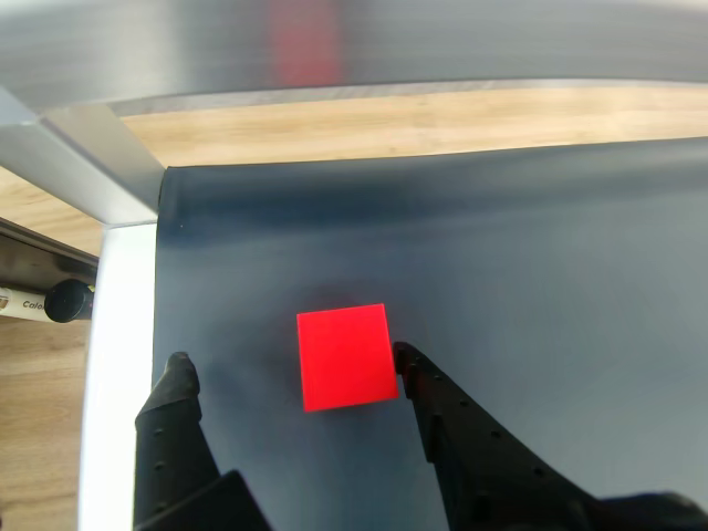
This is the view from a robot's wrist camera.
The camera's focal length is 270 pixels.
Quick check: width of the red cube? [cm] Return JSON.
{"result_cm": 3.0}
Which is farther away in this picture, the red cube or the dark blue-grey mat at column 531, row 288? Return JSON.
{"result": "dark blue-grey mat"}
